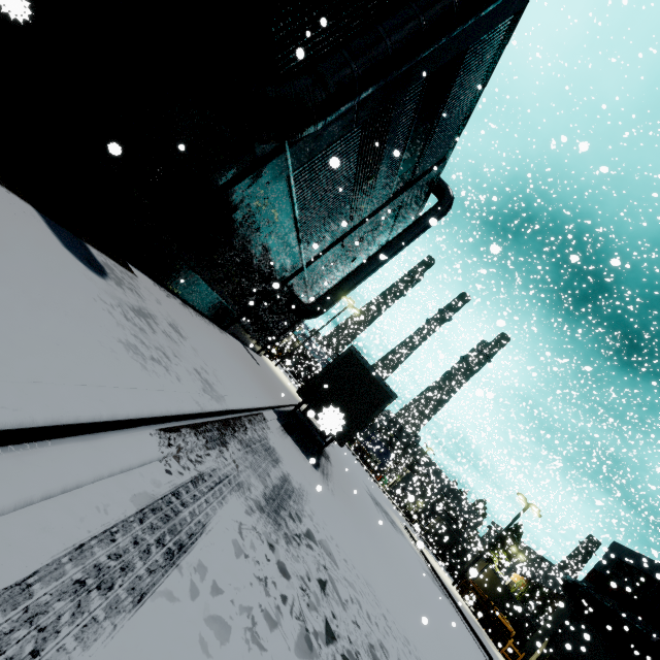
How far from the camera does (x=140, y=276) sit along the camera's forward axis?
8031 millimetres

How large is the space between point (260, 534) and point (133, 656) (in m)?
2.64

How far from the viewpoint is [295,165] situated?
9.39 metres

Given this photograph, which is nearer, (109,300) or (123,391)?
(123,391)

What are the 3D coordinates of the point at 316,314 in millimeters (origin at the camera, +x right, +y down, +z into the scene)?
(-799, -917, 18938)

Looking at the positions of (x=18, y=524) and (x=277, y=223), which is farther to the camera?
(x=277, y=223)

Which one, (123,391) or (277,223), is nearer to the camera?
(123,391)

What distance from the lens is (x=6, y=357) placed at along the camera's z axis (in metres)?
2.31

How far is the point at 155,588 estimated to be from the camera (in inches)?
93.0

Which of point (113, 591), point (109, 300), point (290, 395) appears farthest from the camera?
point (290, 395)

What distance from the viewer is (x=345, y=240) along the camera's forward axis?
56.4 feet

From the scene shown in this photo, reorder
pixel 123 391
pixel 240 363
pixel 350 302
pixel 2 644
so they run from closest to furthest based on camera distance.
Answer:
pixel 2 644, pixel 123 391, pixel 240 363, pixel 350 302

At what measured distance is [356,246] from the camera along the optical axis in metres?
20.0

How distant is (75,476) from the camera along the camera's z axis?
2.35 metres

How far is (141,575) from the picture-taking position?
233cm

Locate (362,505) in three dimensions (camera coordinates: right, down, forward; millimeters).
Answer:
(1595, 8633, 16203)

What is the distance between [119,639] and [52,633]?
40 centimetres

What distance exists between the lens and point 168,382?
4652 mm

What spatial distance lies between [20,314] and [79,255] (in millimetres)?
2988

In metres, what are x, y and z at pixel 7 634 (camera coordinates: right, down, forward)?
(-1.47, 1.39, 1.51)

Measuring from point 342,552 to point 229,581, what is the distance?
4.98m

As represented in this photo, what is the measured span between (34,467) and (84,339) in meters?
1.64

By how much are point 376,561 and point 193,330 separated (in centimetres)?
859
